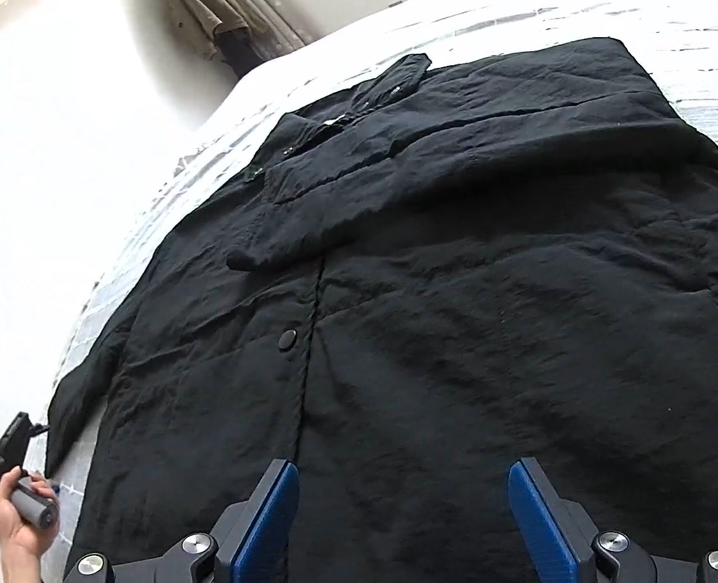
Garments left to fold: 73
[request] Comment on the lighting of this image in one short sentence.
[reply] The light is bright, with the left side washed out to near white.
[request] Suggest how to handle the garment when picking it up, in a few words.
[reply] Pinch a fabric edge and lift gently.
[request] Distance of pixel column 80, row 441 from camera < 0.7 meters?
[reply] Yep
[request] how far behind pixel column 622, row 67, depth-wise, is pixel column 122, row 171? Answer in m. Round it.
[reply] 1.32
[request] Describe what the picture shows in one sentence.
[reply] A black jacket with one sleeve folded across it lies on a light patterned cloth surface, with blue-padded gripper jaws in front and a hand holding a dark device at the left edge.
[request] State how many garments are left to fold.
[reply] There are 73 garments left to fold.
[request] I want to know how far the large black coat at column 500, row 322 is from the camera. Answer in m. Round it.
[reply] 0.18
